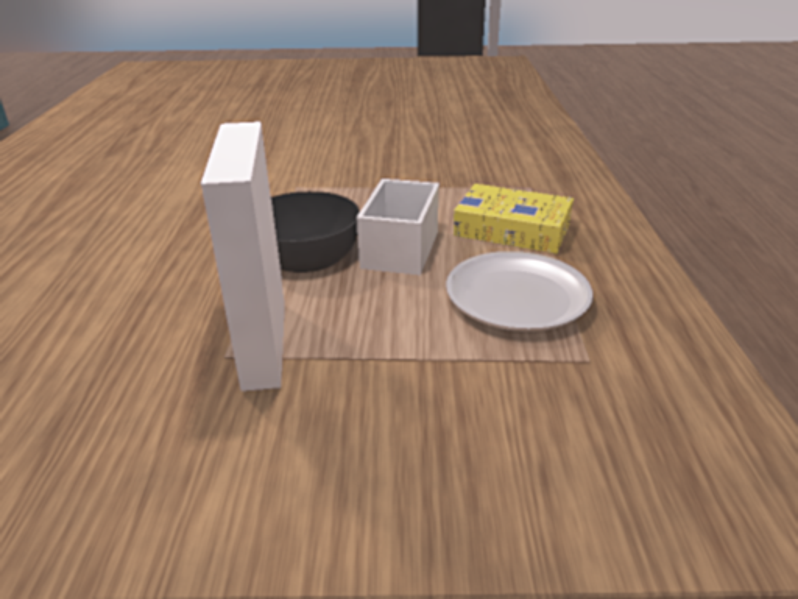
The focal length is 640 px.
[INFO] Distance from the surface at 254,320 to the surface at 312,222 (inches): 12.0 inches
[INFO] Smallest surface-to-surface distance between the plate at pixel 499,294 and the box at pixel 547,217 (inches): 1.5 inches
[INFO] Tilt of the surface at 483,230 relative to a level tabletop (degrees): 90 deg
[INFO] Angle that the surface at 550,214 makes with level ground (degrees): 0 deg
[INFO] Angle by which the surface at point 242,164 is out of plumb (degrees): 90 deg
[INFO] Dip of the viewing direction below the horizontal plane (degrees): 33 deg
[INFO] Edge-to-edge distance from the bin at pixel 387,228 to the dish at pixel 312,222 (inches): 0.2 inches
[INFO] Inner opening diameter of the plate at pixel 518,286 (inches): 5.5 inches
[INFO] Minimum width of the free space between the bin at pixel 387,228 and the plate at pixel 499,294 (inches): 1.5 inches
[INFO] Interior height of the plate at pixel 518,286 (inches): 0.5 inches
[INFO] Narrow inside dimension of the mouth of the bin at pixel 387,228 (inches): 2.5 inches
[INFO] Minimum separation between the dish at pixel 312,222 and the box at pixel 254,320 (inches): 1.8 inches
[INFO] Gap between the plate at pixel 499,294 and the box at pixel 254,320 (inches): 6.6 inches
